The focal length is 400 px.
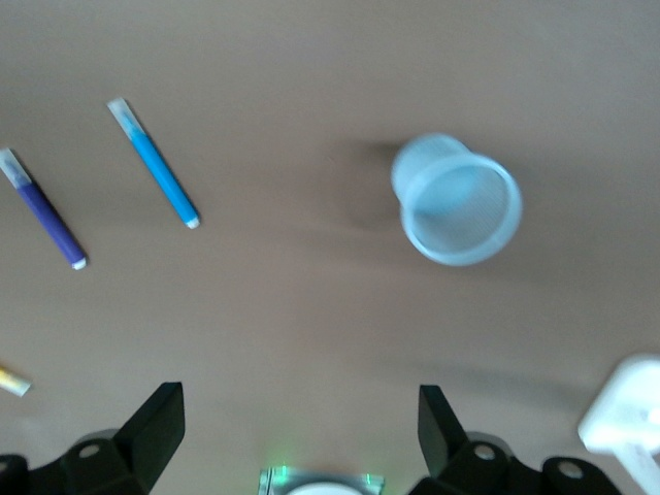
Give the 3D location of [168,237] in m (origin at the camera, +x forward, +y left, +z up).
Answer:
(0.426, 0.176, 0.012)

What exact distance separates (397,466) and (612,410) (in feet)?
1.02

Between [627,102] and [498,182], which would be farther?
[627,102]

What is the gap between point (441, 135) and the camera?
0.38 m

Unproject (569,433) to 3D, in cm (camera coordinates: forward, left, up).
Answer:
(58.2, -34.9, -27.2)

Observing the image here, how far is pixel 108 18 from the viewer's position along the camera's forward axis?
0.33m

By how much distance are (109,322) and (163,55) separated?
1.027ft

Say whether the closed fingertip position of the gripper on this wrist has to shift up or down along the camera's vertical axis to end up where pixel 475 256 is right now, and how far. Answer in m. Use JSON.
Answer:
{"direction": "up", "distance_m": 0.054}

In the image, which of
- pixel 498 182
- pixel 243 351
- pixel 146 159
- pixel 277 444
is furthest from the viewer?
pixel 277 444

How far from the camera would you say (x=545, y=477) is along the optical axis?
0.10 m

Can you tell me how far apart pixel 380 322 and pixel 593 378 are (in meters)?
0.31

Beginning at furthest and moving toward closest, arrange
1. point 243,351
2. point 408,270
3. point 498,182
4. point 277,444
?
point 277,444, point 243,351, point 408,270, point 498,182

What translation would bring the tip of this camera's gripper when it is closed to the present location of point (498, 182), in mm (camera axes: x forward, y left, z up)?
(164, -148, 115)

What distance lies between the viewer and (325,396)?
53.9cm

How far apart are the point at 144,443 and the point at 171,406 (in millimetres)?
20

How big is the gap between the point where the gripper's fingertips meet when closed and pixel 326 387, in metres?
0.39

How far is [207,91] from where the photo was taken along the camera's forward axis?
0.36m

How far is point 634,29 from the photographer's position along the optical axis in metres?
0.34

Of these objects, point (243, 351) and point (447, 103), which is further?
point (243, 351)

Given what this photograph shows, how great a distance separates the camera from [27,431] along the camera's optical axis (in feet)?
1.85

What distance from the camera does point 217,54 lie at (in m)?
0.35

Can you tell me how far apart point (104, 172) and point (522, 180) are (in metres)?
0.42

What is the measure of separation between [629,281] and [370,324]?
0.30m

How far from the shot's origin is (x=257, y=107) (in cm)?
36.6

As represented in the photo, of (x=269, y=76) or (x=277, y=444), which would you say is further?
(x=277, y=444)

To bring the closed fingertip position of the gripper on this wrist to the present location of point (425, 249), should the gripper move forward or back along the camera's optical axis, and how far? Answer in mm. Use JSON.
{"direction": "forward", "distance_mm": 164}

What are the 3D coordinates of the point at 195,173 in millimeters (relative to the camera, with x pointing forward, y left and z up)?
(394, 136, 75)
